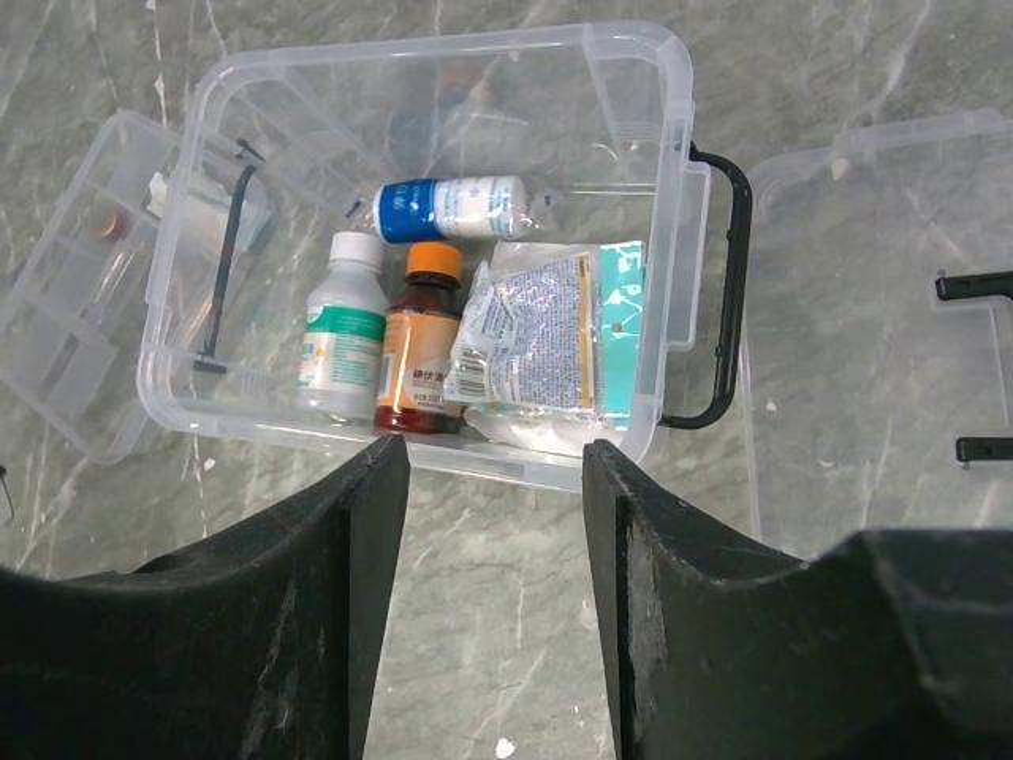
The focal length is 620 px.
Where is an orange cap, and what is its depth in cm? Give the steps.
Position in the image: (428, 257)
Endpoints: (409, 256), (461, 263)
Size in pixels = √((461 − 409)² + (263 − 256)²) = 52 px
Real size ≈ 2.7 cm
Distance = focal length × real size / size in pixels = 620 × 2.7 / 52 = 32.2 cm
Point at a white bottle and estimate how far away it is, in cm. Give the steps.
Position in the image: (345, 309)
Endpoints: (333, 414), (357, 232)
Size in pixels = √((357 − 333)² + (414 − 232)²) = 184 px
Real size ≈ 10.0 cm
Distance = focal length × real size / size in pixels = 620 × 10.0 / 184 = 33.7 cm
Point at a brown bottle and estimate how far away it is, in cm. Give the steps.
Position in the image: (423, 320)
Endpoints: (385, 338), (455, 338)
Size in pixels = 455 − 385 = 70 px
Real size ≈ 3.6 cm
Distance = focal length × real size / size in pixels = 620 × 3.6 / 70 = 31.9 cm
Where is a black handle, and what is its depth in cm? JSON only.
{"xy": [733, 304], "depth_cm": 24.3}
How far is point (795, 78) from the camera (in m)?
0.32
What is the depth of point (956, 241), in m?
0.28
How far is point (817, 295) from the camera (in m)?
0.30
